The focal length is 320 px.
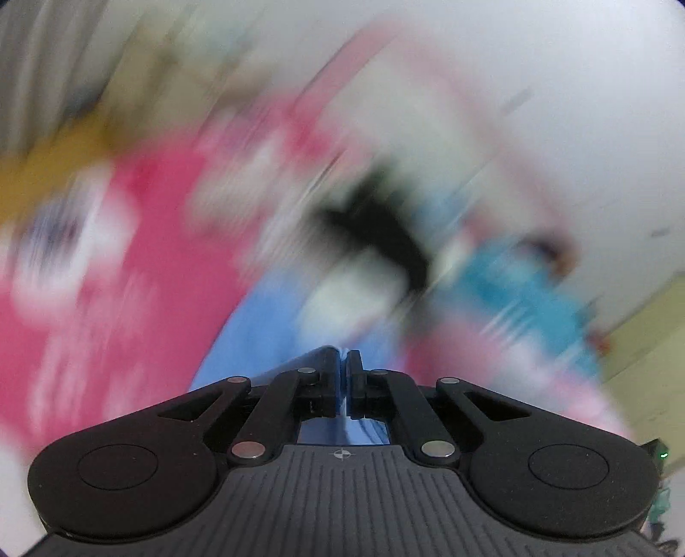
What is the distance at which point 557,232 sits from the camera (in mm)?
1340

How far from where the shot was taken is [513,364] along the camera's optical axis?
1.754 feet

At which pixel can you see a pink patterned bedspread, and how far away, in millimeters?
[107, 266], 325 millimeters

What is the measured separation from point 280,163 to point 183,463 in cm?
77.6

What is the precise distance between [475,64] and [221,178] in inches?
44.76

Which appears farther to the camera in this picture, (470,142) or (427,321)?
(470,142)

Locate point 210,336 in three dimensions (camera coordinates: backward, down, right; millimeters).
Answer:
(-391, 72, -175)

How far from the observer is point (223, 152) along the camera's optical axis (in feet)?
2.082

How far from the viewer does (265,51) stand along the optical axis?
3.627 ft

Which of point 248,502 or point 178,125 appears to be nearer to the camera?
point 248,502

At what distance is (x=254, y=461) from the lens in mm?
58

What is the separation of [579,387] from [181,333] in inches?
29.42

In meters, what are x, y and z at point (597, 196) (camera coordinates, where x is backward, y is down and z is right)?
(-1.210, -0.431, 1.288)

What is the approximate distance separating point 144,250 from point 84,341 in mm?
161

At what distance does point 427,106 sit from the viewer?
43.59 inches

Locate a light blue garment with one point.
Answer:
[266,326]

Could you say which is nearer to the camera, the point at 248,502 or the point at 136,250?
the point at 248,502

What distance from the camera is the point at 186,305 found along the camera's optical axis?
389 mm

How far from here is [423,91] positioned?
1079 mm
